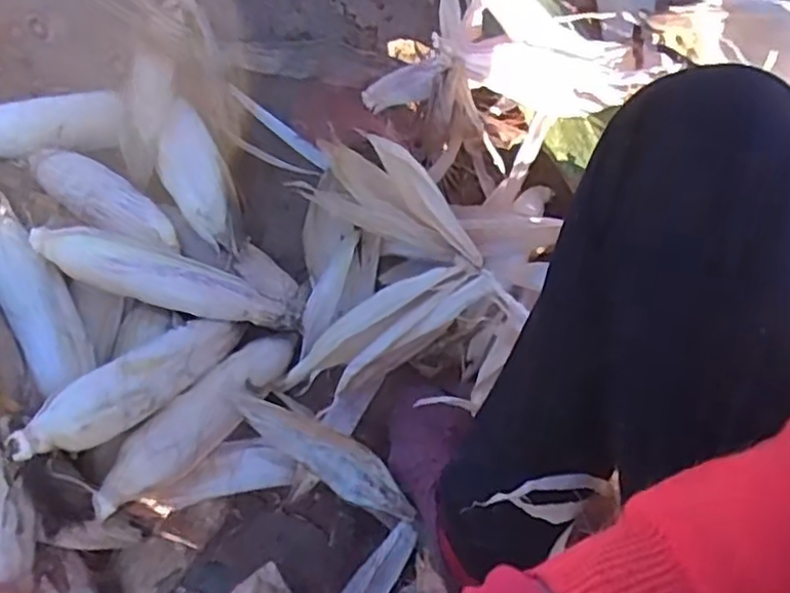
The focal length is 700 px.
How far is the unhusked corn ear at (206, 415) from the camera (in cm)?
63.8
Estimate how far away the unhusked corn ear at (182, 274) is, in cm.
66.8
